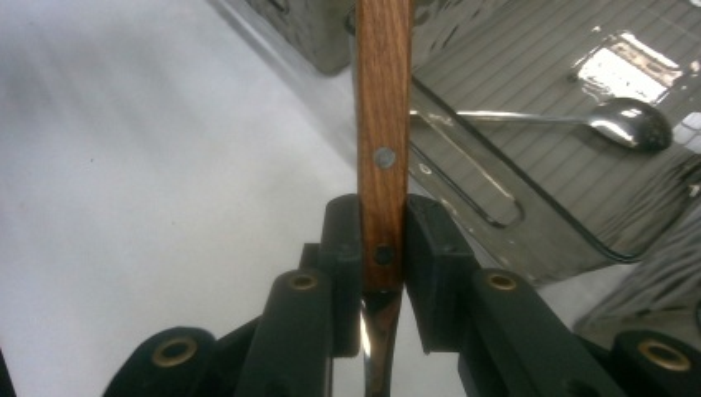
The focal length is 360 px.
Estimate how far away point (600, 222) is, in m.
0.198
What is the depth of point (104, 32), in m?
0.275
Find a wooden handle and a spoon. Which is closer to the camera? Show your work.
Wooden handle: pixel (386, 45), depth ≈ 8.5 cm
Spoon: pixel (624, 119), depth ≈ 21.7 cm
Compare the depths: 8.5 < 21.7
Closer to the camera: wooden handle
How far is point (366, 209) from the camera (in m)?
0.087
